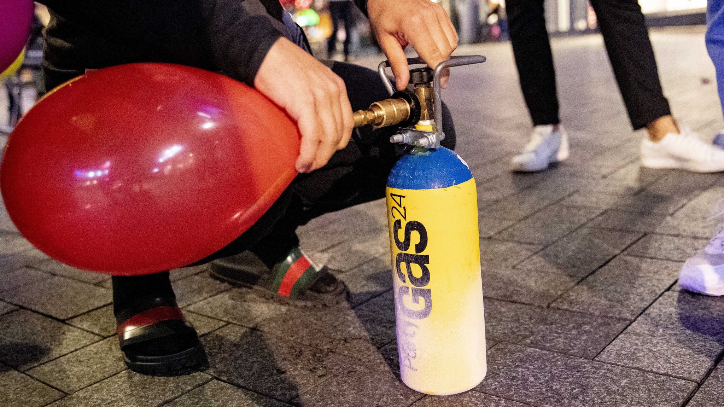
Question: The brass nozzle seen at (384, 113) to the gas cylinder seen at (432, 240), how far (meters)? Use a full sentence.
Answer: The direct distance between the brass nozzle seen at (384, 113) and the gas cylinder seen at (432, 240) works out to 0.18 m.

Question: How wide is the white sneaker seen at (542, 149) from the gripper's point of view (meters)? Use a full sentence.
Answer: In reality, the white sneaker seen at (542, 149) is 0.09 m wide.

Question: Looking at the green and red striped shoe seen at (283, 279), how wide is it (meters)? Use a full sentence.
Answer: To fit around the green and red striped shoe seen at (283, 279), the fingers should spread 0.10 m.

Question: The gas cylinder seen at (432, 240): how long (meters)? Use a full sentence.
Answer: The span of the gas cylinder seen at (432, 240) along its longest direction is 0.46 m.

